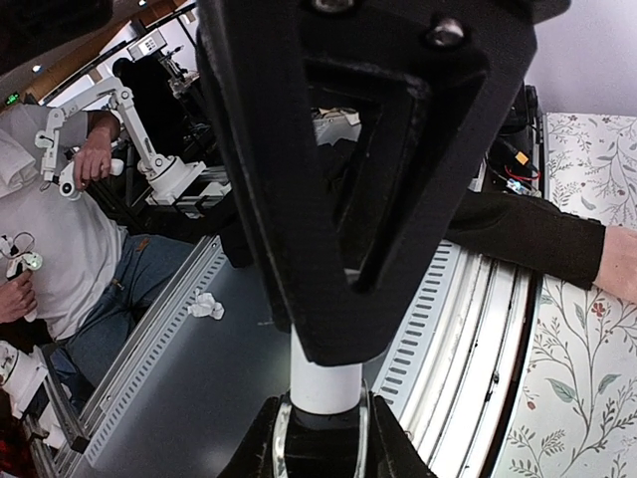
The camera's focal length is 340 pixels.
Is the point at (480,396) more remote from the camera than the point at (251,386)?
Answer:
Nope.
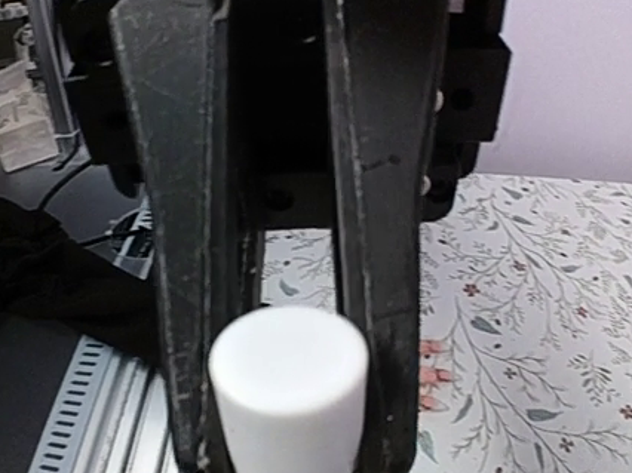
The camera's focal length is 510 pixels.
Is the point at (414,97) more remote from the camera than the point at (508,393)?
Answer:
Nope.
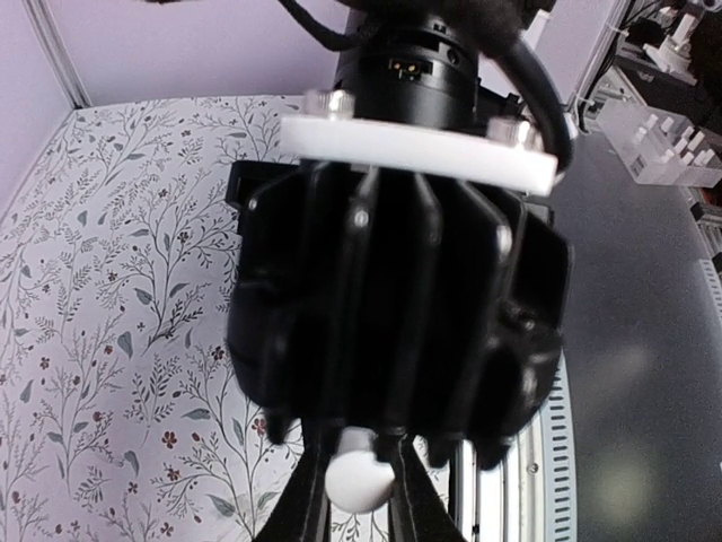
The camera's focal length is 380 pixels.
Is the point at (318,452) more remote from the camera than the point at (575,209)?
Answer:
Nope.
